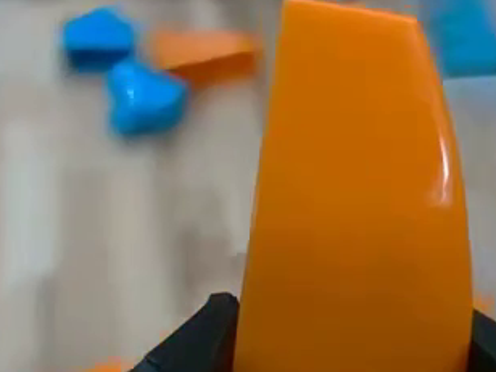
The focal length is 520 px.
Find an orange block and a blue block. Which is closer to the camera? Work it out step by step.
Orange block: pixel (355, 318), depth ≈ 8.3 cm
Blue block: pixel (147, 90), depth ≈ 44.7 cm
Depths: 8.3 < 44.7
Closer to the camera: orange block
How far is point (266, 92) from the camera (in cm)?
50.6
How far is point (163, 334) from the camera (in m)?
0.39
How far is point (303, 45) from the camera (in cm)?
8.5
